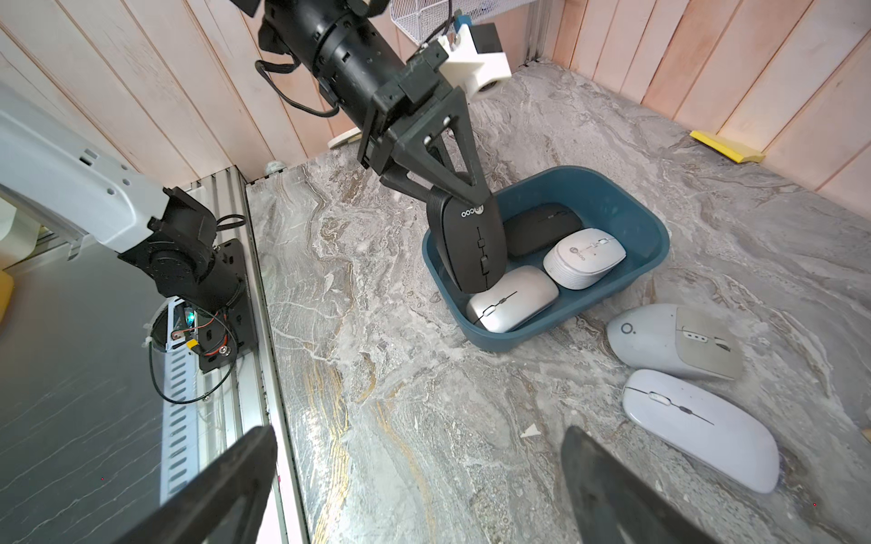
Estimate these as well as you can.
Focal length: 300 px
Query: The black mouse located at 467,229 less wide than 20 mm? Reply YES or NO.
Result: NO.
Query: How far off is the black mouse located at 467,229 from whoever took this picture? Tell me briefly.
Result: Around 246 mm.
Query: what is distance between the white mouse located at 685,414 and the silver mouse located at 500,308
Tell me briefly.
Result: Just about 177 mm.
